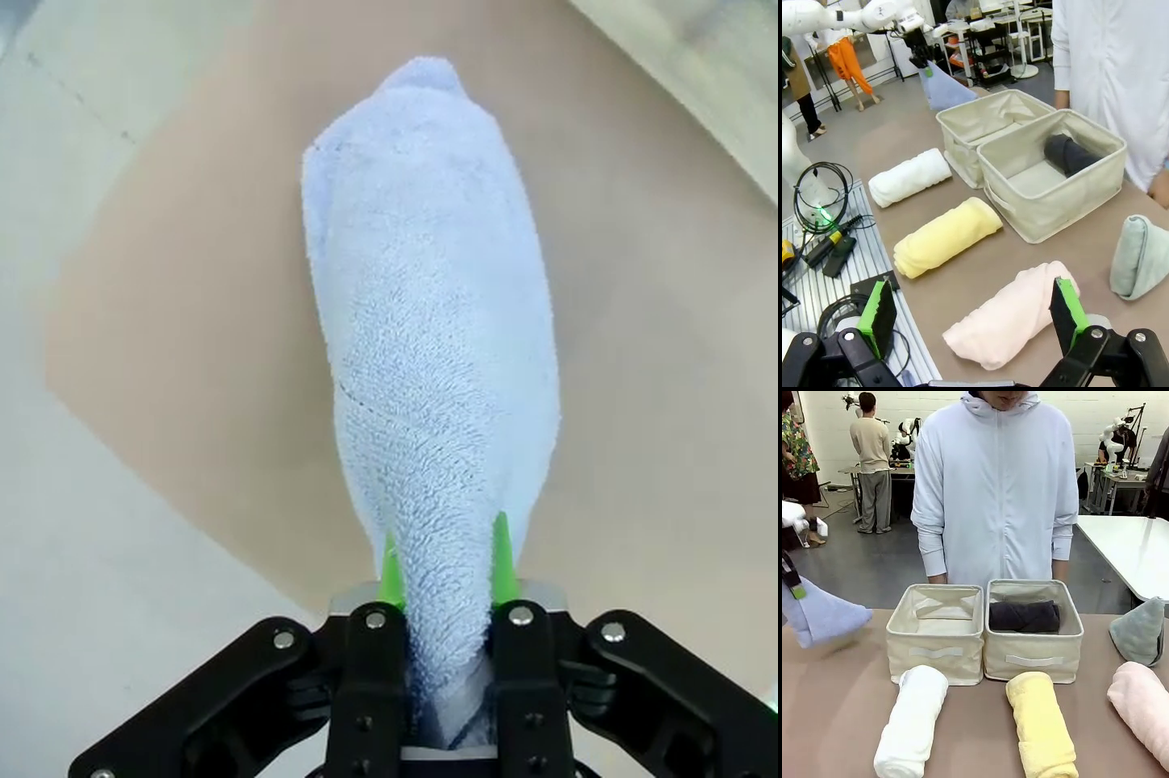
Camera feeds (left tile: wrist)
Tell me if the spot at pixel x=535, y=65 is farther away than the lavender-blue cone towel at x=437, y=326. yes
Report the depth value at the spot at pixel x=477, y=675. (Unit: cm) That's 11.1 centimeters.
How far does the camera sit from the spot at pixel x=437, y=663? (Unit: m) That's 0.112 meters.
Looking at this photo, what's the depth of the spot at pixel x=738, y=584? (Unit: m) 0.336 meters, roughly.
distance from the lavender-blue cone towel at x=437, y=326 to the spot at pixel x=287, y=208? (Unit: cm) Close to 19.3 centimeters.
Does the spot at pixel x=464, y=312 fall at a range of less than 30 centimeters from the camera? yes
